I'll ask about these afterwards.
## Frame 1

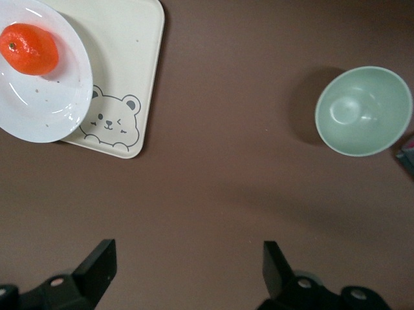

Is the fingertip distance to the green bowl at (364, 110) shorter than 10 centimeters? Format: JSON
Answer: {"result": false}
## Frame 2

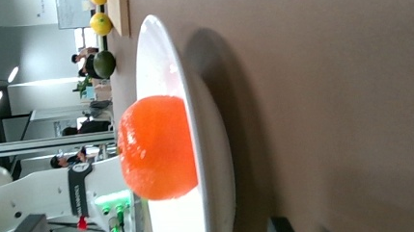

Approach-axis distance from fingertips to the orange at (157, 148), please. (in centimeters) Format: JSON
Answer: {"result_cm": 8.0}
